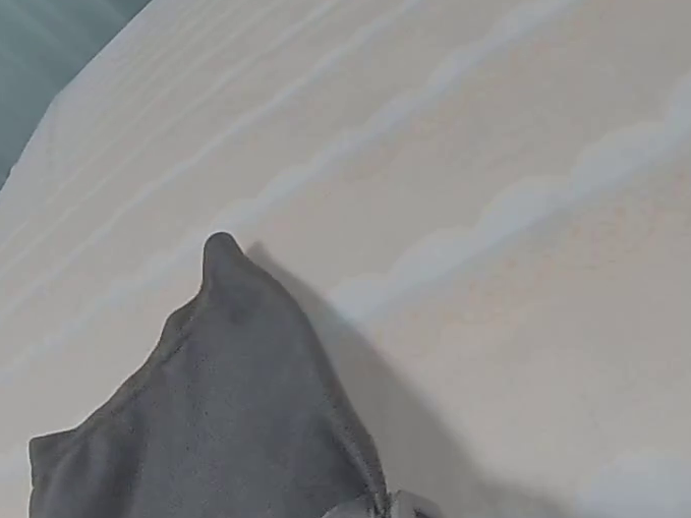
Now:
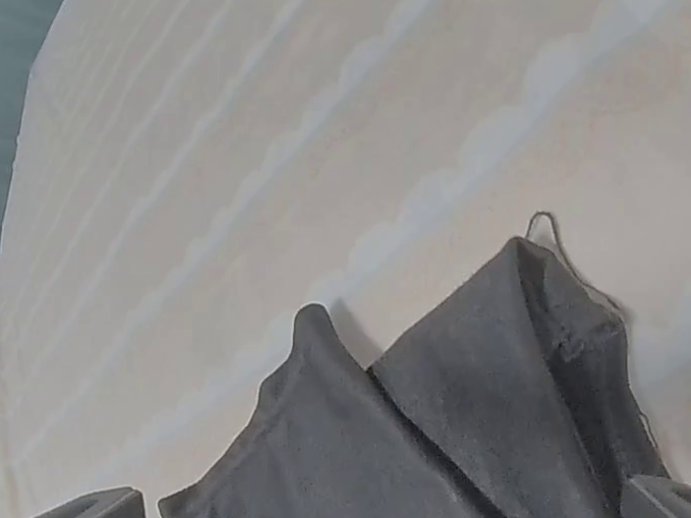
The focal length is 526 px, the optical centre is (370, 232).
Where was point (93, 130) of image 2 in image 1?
[77, 225]
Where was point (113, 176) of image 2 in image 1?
[74, 320]
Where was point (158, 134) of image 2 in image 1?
[148, 312]
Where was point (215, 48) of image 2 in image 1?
[278, 227]
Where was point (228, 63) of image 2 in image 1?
[297, 275]
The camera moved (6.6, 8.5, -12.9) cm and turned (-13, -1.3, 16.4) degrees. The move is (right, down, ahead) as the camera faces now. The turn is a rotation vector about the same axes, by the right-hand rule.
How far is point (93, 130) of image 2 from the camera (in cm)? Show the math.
Match in image 1: (77, 225)
Lens distortion: too large to triangulate
Estimated depth ≈ 54.9 cm
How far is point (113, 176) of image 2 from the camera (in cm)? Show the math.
Match in image 1: (74, 320)
Lens distortion: too large to triangulate
Estimated depth ≈ 44.5 cm
